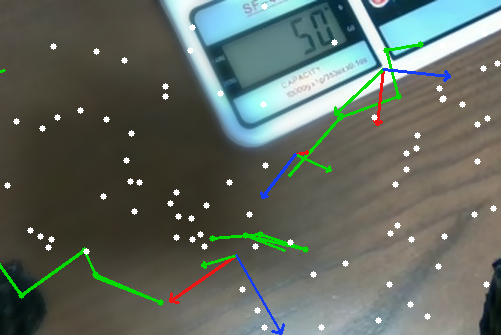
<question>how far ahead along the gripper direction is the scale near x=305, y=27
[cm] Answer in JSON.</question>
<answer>{"answer_cm": 13.2}</answer>
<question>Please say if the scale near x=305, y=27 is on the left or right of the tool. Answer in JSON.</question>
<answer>{"answer": "right"}</answer>
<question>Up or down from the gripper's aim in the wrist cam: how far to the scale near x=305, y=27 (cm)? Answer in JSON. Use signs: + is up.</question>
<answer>{"up_cm": 2.2}</answer>
